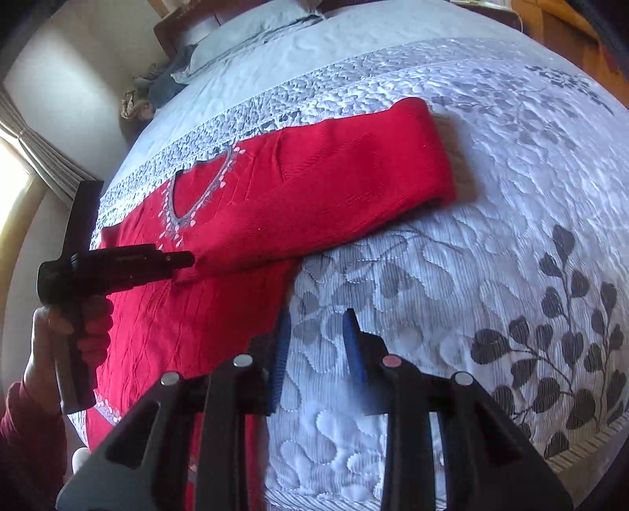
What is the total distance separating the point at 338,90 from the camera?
1.076 ft

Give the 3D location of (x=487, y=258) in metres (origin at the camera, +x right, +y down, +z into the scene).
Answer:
(0.114, 0.000, 0.131)

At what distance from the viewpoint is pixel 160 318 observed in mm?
243

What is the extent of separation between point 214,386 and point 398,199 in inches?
6.21

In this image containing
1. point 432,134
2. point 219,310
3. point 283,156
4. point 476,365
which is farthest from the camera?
point 283,156

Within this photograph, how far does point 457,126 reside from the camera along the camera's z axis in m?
0.188

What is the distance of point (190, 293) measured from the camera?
0.775ft

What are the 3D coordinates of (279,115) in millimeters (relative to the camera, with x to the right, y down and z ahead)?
(-63, -254, 372)

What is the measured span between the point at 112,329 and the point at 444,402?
443mm

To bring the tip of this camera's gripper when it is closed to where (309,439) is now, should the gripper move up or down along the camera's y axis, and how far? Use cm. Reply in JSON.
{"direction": "down", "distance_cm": 8.3}

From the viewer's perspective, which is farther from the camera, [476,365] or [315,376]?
[315,376]

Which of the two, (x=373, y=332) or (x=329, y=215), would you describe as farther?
(x=329, y=215)

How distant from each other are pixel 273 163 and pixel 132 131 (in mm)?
1970

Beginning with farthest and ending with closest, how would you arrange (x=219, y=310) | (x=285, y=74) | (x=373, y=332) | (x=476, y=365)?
(x=285, y=74) > (x=219, y=310) > (x=373, y=332) > (x=476, y=365)

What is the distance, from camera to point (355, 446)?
0.115 metres

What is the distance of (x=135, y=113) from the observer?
1187 millimetres

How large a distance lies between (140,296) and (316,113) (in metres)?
0.375

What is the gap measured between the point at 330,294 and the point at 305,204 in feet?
0.255

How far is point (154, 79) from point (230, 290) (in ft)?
6.259

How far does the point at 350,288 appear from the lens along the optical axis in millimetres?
168

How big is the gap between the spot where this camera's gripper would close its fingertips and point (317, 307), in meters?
0.043

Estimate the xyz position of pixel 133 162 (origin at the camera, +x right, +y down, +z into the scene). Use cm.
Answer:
(-70.9, -37.6, 68.9)

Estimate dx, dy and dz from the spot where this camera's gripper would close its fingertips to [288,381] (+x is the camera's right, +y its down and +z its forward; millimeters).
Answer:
(-20, 49, 24)

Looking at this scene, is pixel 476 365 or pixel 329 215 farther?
pixel 329 215

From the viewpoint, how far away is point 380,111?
0.252 m

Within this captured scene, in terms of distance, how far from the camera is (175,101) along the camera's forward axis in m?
0.884

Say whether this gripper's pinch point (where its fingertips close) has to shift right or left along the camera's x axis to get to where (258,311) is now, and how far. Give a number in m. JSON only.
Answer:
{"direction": "left", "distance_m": 0.048}
